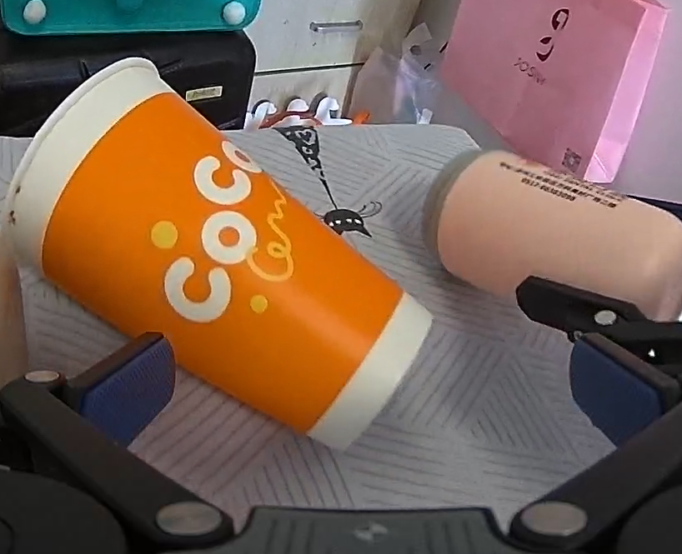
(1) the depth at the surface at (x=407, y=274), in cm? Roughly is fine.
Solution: It's 29 cm away.
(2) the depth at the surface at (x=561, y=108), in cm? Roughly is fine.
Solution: It's 73 cm away.
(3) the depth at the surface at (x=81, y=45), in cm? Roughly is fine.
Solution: It's 59 cm away.
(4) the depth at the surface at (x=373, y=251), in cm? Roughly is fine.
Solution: It's 29 cm away.
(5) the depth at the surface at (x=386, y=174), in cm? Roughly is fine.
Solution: It's 33 cm away.
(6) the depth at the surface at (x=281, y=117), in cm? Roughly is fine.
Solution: It's 109 cm away.
